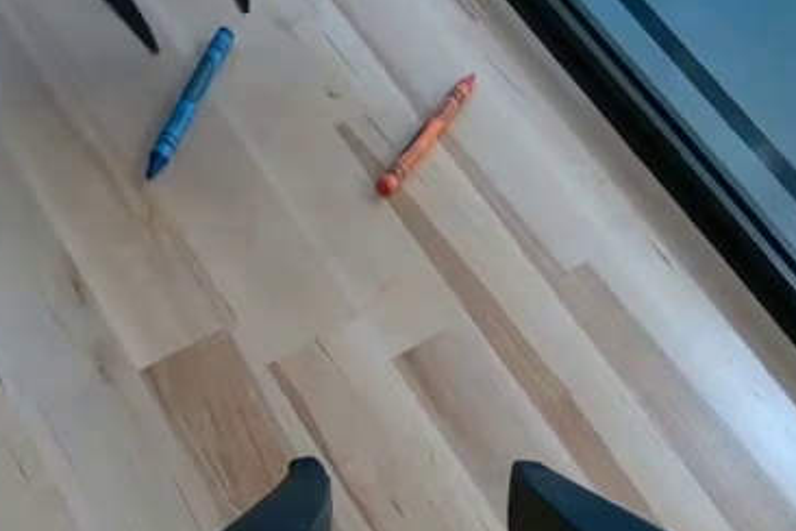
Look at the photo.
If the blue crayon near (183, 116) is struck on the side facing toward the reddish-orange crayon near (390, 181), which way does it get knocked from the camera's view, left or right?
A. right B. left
B. left
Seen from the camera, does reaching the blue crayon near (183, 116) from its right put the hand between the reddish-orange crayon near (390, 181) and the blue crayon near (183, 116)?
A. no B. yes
B. yes
